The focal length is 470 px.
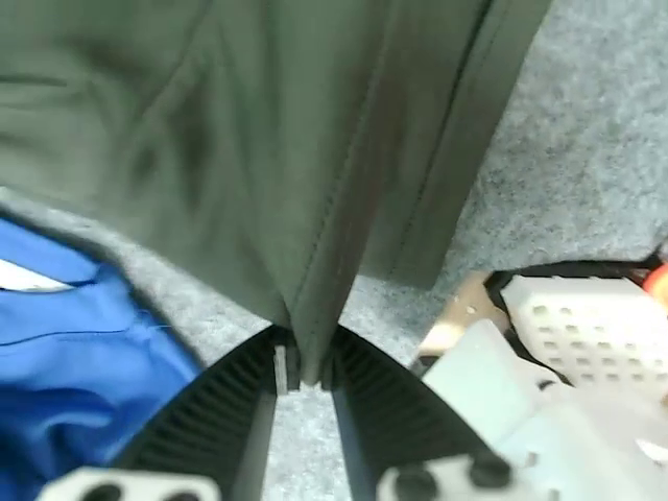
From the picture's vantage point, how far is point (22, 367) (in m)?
0.181

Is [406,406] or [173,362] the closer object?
[406,406]

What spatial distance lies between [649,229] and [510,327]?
65 mm

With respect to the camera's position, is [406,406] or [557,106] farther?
[557,106]

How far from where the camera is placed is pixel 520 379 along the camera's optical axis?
0.139 metres

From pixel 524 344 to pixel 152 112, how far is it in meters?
0.161

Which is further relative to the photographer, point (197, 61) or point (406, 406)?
point (197, 61)

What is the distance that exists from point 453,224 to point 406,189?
0.026 metres

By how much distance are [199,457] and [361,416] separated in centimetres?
3.1

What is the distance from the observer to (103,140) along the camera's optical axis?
14.5 centimetres

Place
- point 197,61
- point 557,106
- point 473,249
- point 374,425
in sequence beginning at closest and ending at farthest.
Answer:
point 374,425, point 197,61, point 557,106, point 473,249

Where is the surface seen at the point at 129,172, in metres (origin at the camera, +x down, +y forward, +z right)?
(-0.025, 0.149, -0.064)

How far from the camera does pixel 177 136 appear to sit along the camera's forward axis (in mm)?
147

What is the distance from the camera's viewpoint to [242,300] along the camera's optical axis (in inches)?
6.73

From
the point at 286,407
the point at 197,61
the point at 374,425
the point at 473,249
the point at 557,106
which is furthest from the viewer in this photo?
the point at 286,407

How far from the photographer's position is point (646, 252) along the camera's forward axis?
0.188m

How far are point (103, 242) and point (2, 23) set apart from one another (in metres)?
0.074

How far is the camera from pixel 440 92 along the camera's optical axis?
0.146 m

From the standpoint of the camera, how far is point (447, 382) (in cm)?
16.4

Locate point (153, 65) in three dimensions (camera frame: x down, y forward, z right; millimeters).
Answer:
(-55, 140, -53)

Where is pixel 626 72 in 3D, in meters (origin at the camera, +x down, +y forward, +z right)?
(-0.060, 0.159, 0.099)

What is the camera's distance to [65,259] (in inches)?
6.57

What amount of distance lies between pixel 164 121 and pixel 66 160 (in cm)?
3.3
